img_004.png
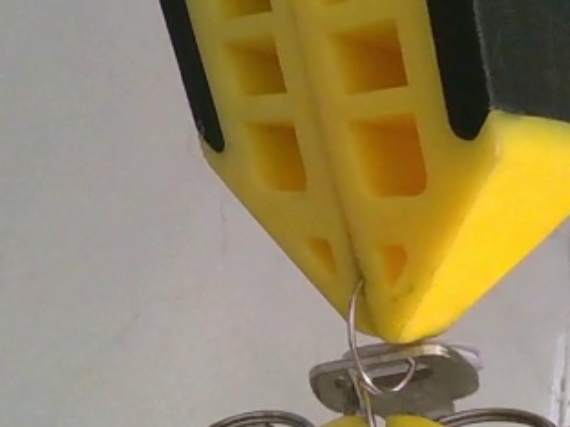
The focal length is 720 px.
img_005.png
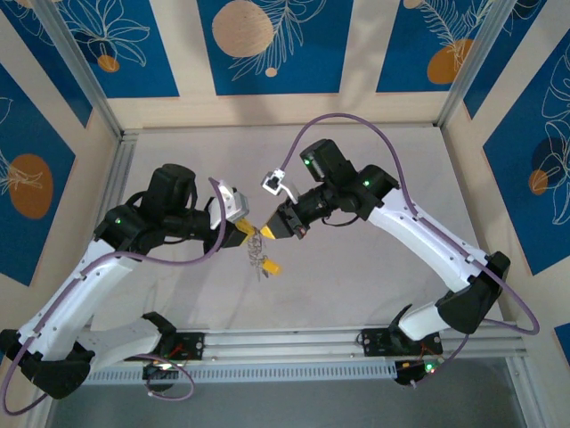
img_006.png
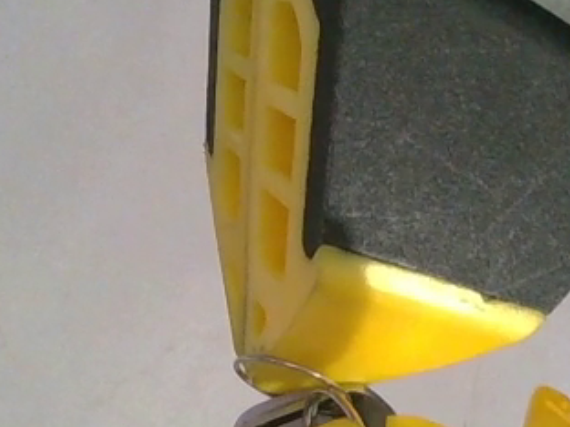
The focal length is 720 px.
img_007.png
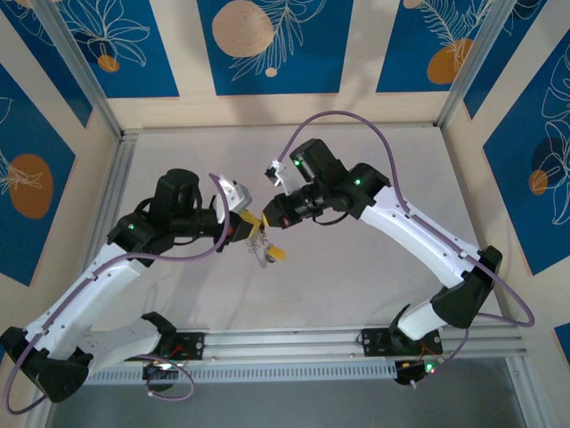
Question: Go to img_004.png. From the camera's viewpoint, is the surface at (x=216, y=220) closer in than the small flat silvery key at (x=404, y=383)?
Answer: No.

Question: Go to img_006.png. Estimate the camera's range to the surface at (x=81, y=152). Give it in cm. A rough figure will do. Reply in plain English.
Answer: The depth of the surface at (x=81, y=152) is 48 centimetres.

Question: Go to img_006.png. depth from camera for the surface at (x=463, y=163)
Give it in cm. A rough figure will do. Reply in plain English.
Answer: From the lens, the surface at (x=463, y=163) is about 8 centimetres away.

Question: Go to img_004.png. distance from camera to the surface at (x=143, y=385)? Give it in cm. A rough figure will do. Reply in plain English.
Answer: The range from the camera to the surface at (x=143, y=385) is 41 centimetres.

